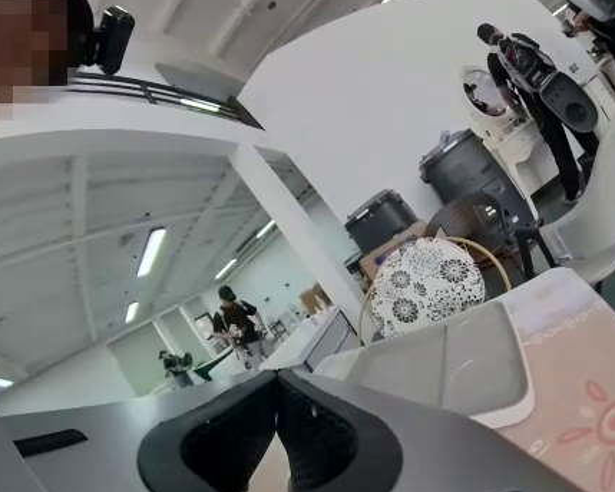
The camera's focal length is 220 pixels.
In this picture, how far from the camera is pixel [105, 106]?
1.0 meters
In this picture, how far from the camera is pixel [330, 235]?
4.8 meters
In this picture, how far from the camera is pixel [167, 124]?
1.3 meters
